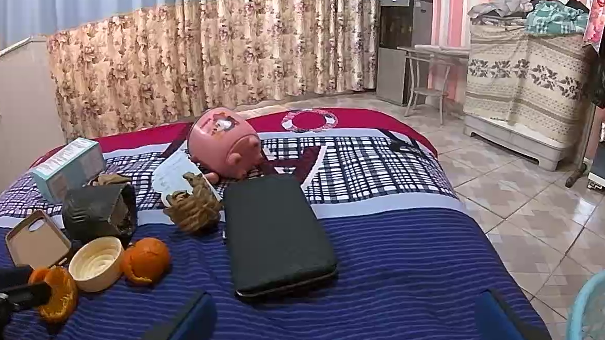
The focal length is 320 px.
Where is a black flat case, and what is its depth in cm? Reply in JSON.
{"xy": [276, 236], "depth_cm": 25.6}
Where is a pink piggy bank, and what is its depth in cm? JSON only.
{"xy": [222, 143], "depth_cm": 33.7}
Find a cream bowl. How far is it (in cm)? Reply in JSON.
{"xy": [96, 262], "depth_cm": 22.5}
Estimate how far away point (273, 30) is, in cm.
228.5
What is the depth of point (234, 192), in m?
0.31
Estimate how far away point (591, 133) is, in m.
1.57
